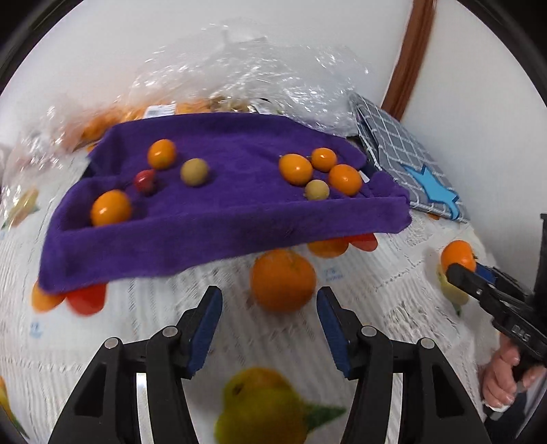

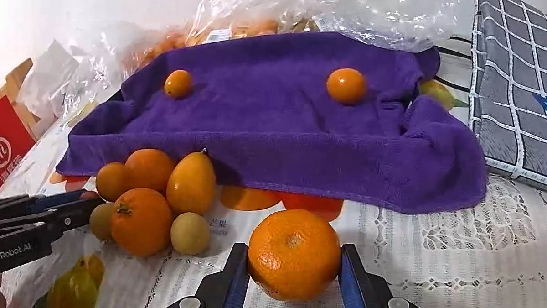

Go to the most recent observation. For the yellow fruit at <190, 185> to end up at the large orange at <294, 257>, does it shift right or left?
Right.
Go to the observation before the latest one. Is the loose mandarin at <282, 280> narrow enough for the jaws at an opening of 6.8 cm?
Yes.
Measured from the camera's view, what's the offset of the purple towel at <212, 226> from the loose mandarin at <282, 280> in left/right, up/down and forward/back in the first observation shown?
4.3 cm to the left, 3.2 cm up, 1.1 cm forward.
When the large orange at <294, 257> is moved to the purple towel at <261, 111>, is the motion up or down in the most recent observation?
Up.
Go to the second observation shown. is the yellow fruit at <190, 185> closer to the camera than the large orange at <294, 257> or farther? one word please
Farther.
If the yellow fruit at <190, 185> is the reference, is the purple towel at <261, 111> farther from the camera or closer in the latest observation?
Farther.
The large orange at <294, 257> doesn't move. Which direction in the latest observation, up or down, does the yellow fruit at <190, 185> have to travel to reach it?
Down.
